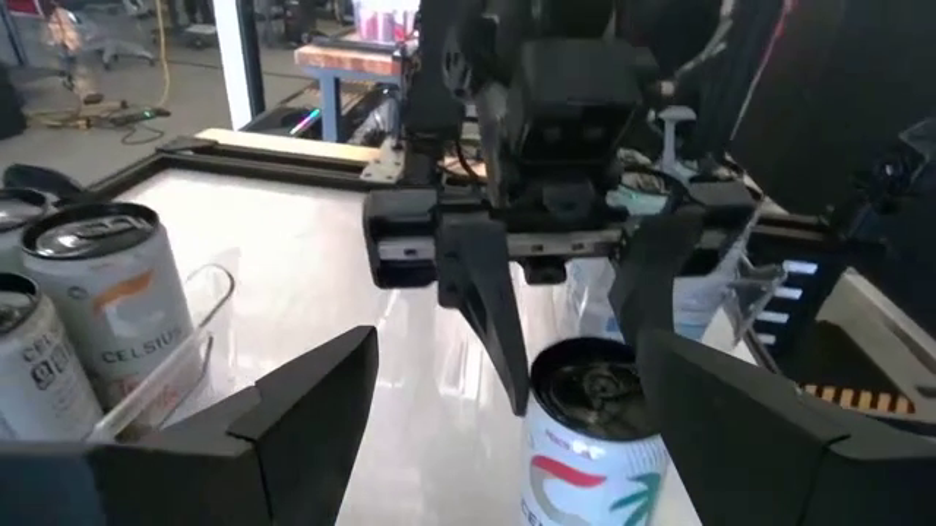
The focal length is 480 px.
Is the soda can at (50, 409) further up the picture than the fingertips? No.
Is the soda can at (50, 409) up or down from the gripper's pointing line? You'd move down.
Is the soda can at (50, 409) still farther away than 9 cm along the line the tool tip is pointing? no
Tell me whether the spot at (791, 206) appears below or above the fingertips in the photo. In the photo, the spot at (791, 206) is above the fingertips.
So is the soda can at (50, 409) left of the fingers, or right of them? From what I can see, left.
